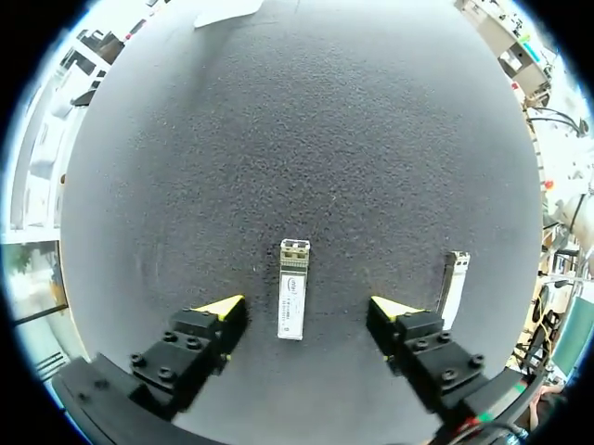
Input: camera to the small silver optical module at [292, 290] distance pls
Answer in a sentence.
Output: From the viewpoint of this photo, the small silver optical module at [292, 290] is 9.4 cm away.
Input: distance from camera to pixel [247, 284]? Tell me briefly.
Output: The depth at pixel [247, 284] is 10.0 cm.
Input: In this image, is pixel [440, 170] over 6 cm away from the camera? (Y/N)
Output: Y
Input: How far do you reckon pixel [372, 182] is from pixel [247, 284]? Answer in a sentence.
Output: The segment joining pixel [372, 182] and pixel [247, 284] has a length of 8.8 cm.
